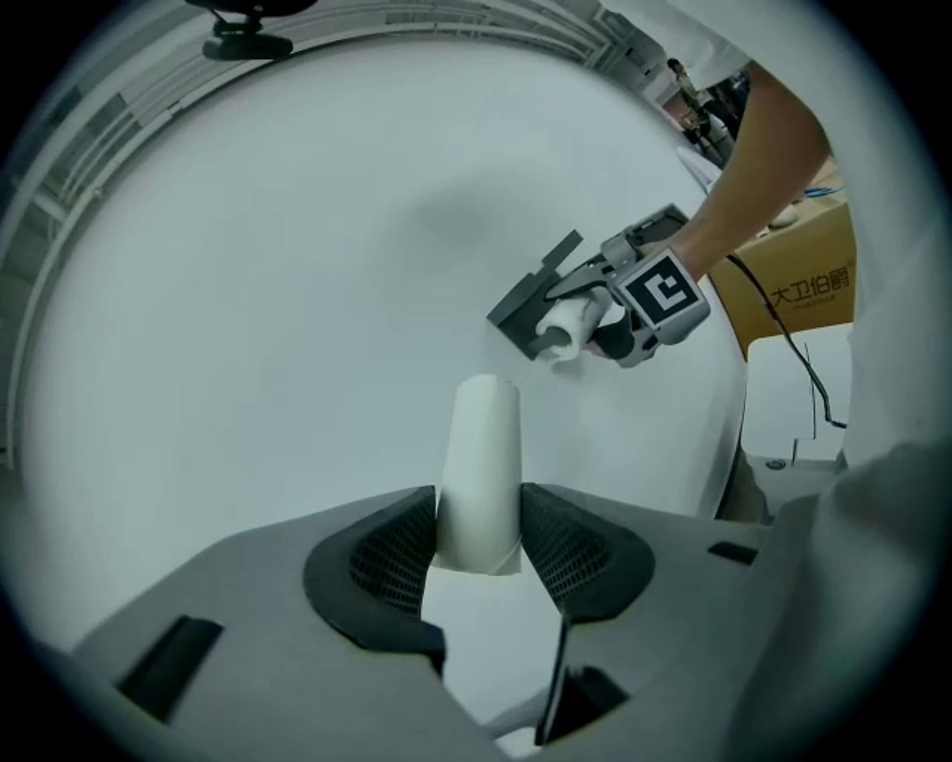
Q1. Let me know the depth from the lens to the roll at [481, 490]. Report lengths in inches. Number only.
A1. 3.7

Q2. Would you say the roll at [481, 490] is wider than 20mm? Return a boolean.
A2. True

